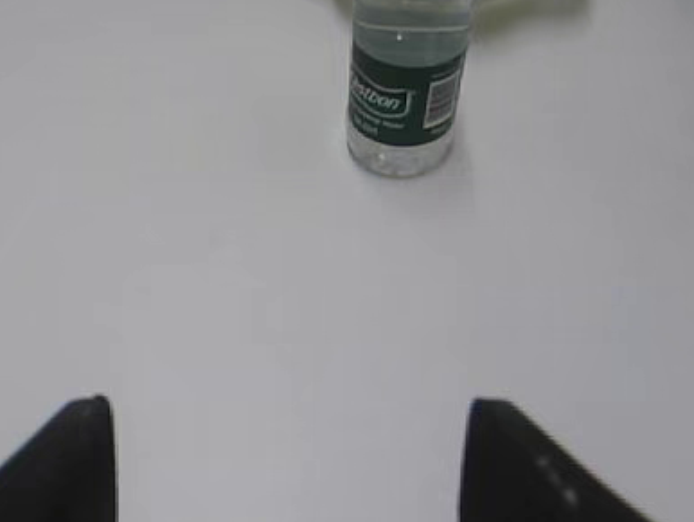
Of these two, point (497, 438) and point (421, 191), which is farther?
point (421, 191)

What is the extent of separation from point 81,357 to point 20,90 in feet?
0.663

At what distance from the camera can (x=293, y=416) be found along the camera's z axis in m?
0.385

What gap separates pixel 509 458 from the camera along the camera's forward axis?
0.102 m

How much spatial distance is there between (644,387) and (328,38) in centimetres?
28.7

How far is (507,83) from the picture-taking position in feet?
1.771

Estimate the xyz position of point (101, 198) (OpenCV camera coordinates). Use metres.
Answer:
(-0.131, -0.033, 0.461)

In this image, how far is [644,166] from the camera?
0.498m

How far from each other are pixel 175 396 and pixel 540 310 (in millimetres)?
175

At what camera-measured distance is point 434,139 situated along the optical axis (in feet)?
1.532

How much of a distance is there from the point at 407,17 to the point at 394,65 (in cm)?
2.6

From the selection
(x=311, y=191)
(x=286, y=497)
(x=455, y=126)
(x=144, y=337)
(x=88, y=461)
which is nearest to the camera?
(x=88, y=461)

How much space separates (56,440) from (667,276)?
0.395 metres

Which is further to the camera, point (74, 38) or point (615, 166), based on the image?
point (74, 38)

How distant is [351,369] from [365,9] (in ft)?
0.549

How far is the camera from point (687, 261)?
1.492ft

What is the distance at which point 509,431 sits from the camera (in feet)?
0.355

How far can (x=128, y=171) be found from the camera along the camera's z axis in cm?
47.5

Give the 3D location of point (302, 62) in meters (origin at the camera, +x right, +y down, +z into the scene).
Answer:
(-0.027, -0.123, 0.543)

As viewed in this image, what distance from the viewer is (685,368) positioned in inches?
16.29

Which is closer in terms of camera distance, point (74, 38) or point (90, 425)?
point (90, 425)

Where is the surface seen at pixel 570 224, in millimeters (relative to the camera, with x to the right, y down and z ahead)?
(114, -19, 467)

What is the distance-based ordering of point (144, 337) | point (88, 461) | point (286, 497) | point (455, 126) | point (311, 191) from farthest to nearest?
point (455, 126)
point (311, 191)
point (144, 337)
point (286, 497)
point (88, 461)
